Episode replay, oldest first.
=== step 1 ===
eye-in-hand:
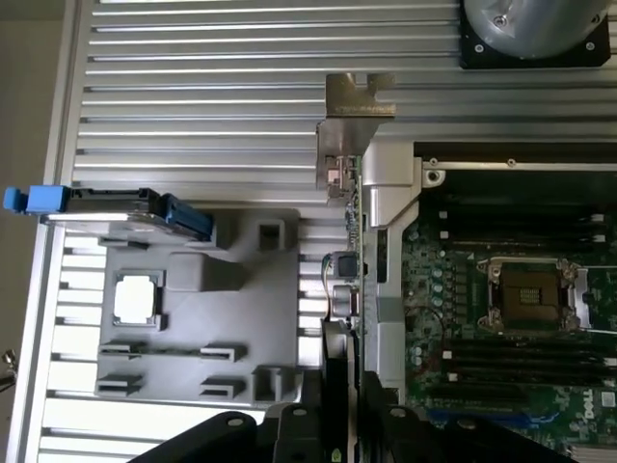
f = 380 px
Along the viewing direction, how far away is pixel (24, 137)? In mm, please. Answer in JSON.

{"result_mm": 1366}

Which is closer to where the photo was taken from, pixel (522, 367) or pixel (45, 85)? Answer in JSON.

{"result": "pixel (522, 367)"}

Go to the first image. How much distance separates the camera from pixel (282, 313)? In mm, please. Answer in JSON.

{"result_mm": 409}

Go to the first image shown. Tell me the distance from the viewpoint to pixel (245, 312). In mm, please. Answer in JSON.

{"result_mm": 412}

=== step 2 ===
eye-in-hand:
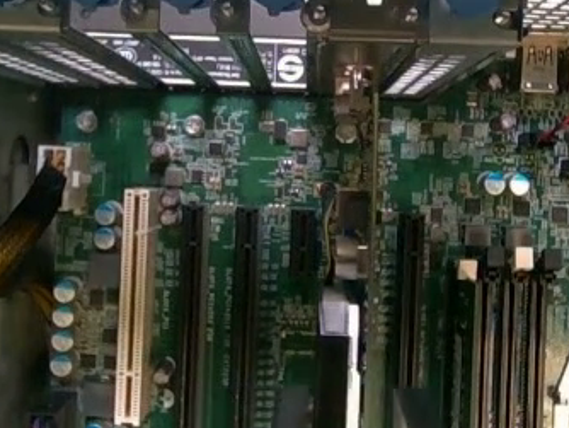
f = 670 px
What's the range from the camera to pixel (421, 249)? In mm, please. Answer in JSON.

{"result_mm": 249}

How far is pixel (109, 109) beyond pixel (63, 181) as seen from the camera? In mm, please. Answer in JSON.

{"result_mm": 42}

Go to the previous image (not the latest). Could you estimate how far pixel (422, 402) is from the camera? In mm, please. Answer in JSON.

{"result_mm": 371}

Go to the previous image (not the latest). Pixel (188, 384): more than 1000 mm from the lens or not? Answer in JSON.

{"result": false}

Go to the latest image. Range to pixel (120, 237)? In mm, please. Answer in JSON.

{"result_mm": 258}

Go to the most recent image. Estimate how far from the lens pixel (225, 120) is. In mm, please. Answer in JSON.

{"result_mm": 259}

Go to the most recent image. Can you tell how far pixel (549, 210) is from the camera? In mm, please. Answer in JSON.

{"result_mm": 256}

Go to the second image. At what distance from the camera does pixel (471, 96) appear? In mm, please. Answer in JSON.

{"result_mm": 255}

